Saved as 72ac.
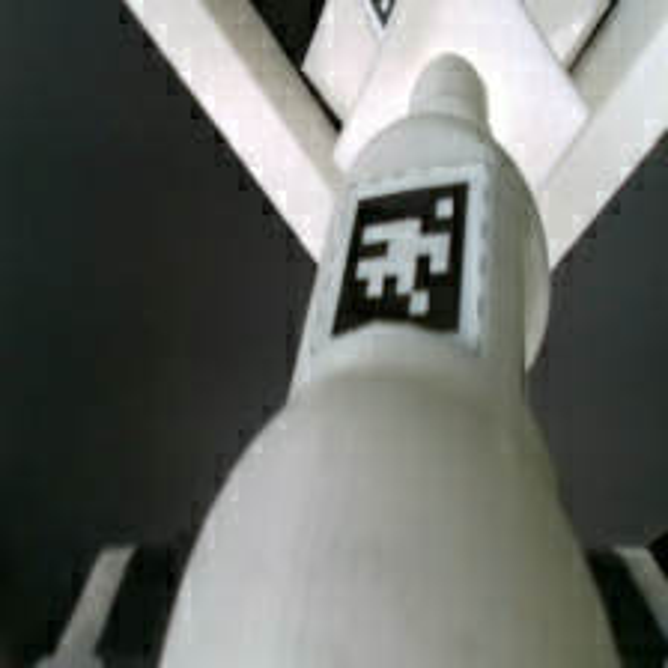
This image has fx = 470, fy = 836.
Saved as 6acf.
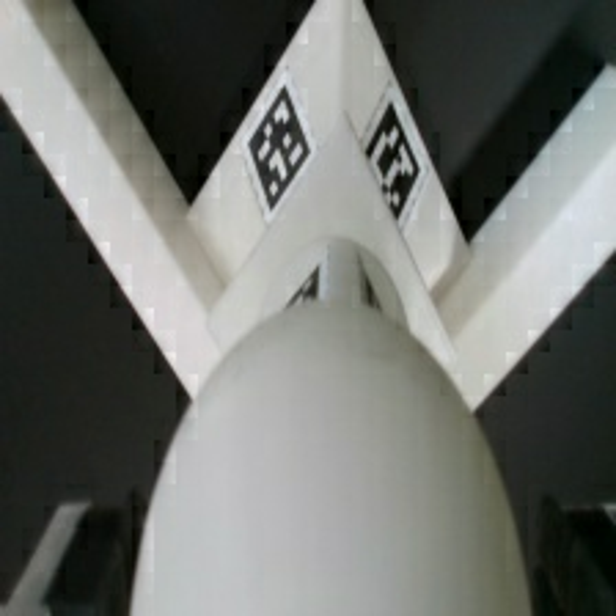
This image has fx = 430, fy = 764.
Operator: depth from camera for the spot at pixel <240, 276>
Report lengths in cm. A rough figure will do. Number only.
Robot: 13
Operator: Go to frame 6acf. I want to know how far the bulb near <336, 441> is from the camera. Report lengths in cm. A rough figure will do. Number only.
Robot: 6
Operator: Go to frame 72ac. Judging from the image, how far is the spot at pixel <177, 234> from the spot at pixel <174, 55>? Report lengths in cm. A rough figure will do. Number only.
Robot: 8
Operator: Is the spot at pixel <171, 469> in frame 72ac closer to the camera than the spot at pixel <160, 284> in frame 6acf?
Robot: Nope
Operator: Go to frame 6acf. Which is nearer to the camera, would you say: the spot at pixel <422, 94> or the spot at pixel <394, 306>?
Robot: spot at pixel <394, 306>
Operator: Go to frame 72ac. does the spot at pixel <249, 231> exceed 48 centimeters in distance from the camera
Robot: Nope
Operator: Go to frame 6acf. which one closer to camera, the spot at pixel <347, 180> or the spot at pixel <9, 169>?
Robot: spot at pixel <347, 180>
